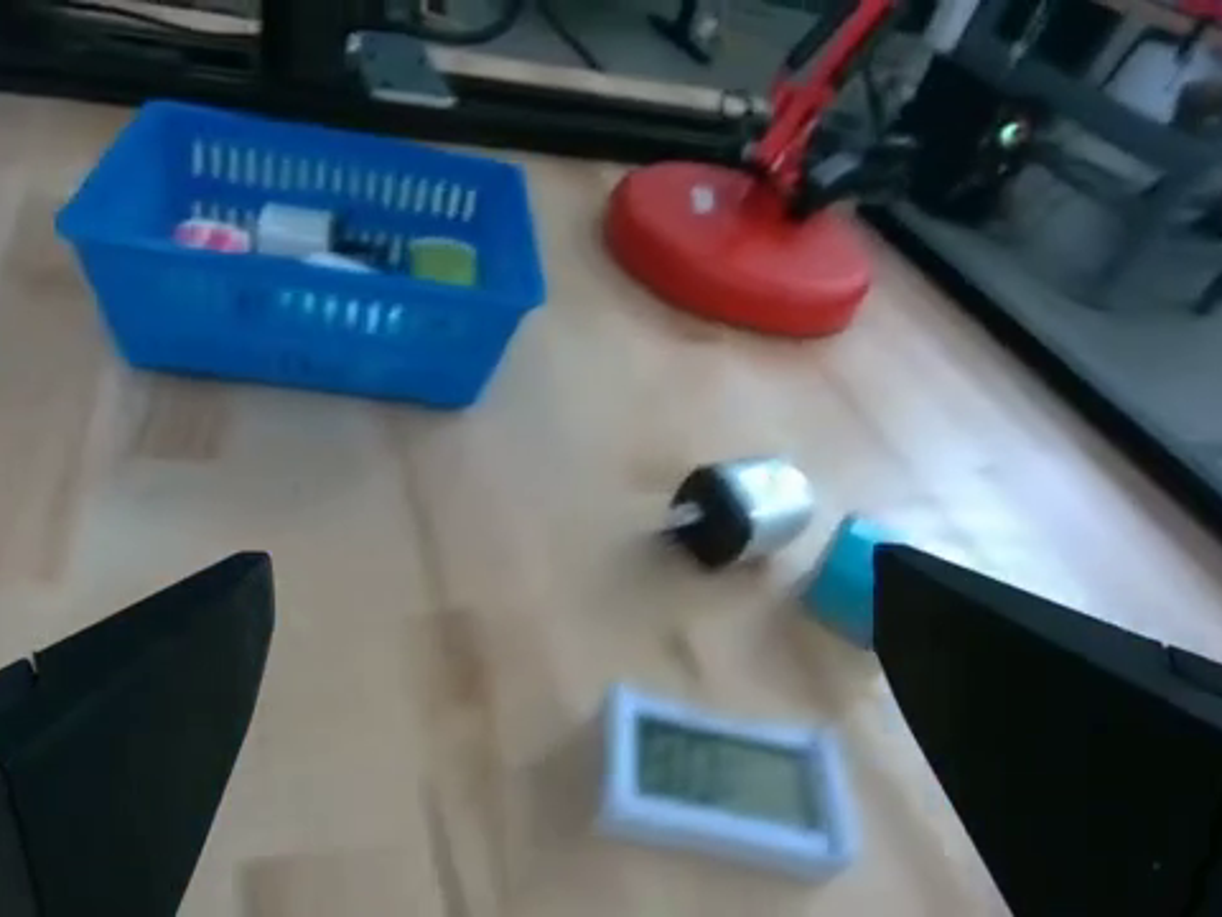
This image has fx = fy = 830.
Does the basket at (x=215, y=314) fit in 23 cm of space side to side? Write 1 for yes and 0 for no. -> 1
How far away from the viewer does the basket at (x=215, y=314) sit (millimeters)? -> 272 mm.
